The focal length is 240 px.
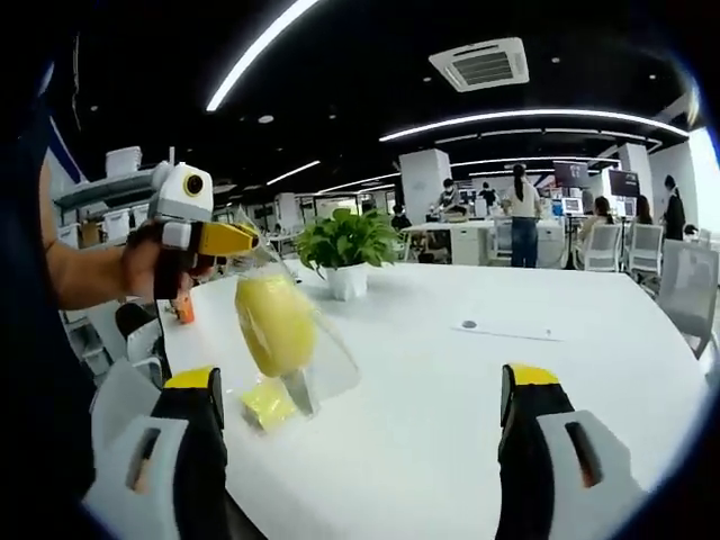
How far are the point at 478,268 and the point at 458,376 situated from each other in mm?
750

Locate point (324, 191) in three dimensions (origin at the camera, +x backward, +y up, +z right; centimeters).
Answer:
(-598.1, 194.5, -98.1)

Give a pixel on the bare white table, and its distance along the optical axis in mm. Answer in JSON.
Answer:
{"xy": [451, 381], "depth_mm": 364}

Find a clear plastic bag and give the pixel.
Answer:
(321, 360)

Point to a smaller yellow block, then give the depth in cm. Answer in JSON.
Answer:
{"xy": [268, 402], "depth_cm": 31.4}

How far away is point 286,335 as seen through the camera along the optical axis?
0.496ft

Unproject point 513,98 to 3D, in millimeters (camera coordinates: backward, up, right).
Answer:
(-2357, 2536, 2295)

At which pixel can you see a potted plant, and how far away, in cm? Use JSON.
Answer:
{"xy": [347, 253], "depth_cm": 78.7}

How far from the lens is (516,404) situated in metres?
0.065

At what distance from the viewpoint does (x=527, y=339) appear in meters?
0.422

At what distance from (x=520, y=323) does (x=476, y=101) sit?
3774mm

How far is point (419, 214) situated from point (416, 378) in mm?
5783

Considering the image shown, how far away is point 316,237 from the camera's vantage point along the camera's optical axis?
787 millimetres

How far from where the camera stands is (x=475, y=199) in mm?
4993

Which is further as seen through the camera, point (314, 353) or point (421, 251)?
point (421, 251)

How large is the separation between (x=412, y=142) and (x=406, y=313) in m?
5.387

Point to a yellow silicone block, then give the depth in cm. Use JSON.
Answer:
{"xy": [272, 323], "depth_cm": 14.9}

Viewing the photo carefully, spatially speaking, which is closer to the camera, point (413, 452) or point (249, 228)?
point (249, 228)

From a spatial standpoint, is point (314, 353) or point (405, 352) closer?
point (314, 353)

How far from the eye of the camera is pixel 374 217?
825 millimetres

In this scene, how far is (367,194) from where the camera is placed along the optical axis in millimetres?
5997

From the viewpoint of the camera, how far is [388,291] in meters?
0.874
